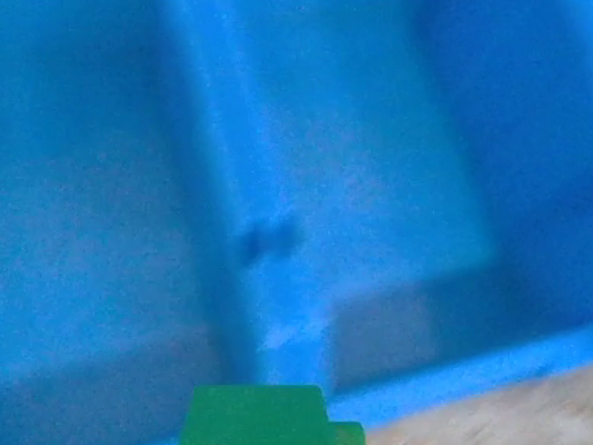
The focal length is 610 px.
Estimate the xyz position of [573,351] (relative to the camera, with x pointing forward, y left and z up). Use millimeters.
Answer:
(256, -116, -55)

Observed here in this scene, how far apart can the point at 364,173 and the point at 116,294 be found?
0.469 feet

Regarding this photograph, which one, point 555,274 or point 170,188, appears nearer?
point 555,274

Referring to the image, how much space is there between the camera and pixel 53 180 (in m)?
0.295

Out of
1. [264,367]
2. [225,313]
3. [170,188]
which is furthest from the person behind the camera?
[170,188]

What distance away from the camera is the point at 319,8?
0.348m

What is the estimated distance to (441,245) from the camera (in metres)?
0.320

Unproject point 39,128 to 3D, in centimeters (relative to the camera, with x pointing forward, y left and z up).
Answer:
(30.3, 13.1, 4.8)

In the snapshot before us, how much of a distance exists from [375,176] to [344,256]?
0.049 metres

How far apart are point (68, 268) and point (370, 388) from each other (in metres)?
0.152

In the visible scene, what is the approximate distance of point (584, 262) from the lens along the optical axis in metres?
0.263

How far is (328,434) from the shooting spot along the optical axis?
76 mm

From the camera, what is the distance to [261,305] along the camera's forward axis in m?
0.182

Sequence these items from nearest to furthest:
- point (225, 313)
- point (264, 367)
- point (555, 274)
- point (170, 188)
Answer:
point (264, 367) → point (225, 313) → point (555, 274) → point (170, 188)

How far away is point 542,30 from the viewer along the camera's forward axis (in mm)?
263

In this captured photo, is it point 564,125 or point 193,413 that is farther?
point 564,125

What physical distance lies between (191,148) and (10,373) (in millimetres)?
133

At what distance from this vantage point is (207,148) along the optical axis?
20.0 centimetres

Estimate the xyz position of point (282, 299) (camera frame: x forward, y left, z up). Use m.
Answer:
(0.183, 0.004, -0.024)

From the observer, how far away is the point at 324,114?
335 mm

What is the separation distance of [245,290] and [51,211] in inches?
5.91

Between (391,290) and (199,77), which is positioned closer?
(199,77)

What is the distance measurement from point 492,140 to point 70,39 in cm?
21.9
